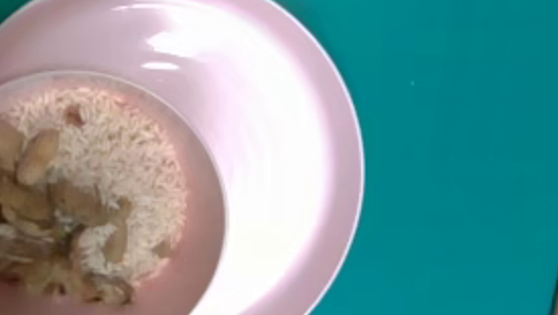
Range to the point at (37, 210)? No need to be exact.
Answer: 10 in
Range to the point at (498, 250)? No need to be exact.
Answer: 14 in
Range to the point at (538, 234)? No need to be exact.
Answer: 14 in
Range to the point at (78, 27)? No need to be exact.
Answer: 11 in
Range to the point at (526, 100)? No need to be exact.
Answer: 13 in
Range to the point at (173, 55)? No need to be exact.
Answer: 11 in
